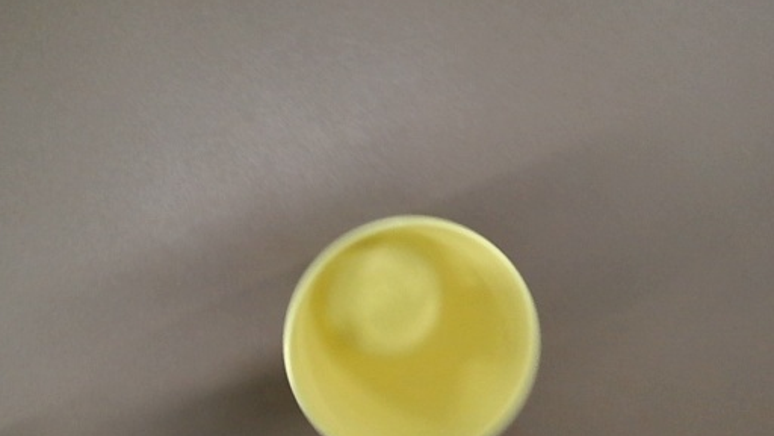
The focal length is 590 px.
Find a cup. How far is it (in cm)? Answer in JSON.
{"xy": [410, 347], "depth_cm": 26.2}
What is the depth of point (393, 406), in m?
0.23
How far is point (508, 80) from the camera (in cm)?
25.0
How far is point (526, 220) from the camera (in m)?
0.26
